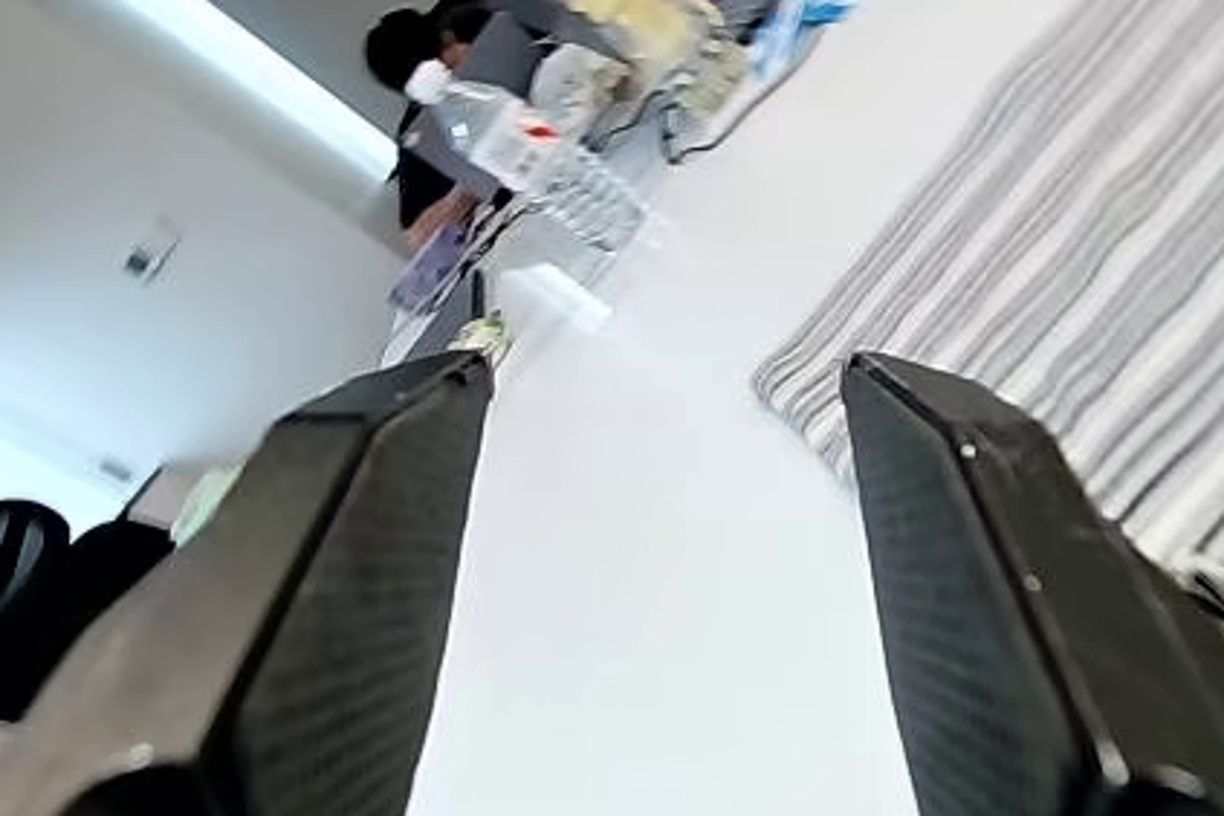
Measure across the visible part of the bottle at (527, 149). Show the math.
Physical size ≈ 6.9 cm
Edge pixels: (502, 185), (549, 118)
Apparent size = √((549 − 502)² + (185 − 118)²) = 82 px
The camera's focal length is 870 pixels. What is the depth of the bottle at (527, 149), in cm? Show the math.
Distance = focal length × physical size / apparent size = 870 × 6.9 / 82 = 73.2 cm
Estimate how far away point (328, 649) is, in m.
0.063
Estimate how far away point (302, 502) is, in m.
0.066
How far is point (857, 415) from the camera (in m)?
0.098
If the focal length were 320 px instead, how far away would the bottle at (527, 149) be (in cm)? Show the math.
Distance = focal length × physical size / apparent size = 320 × 6.9 / 82 = 26.9 cm
